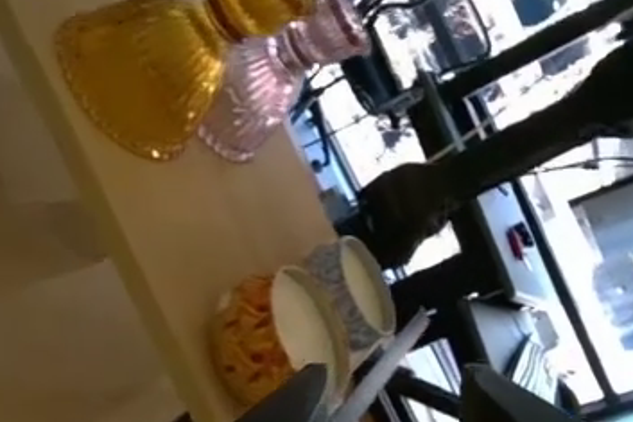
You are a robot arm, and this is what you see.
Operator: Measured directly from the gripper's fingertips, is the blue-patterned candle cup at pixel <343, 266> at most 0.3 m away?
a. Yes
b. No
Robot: a.
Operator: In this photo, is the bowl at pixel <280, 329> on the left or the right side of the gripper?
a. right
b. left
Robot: b.
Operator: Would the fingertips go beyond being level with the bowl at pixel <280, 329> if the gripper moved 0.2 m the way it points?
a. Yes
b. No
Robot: a.
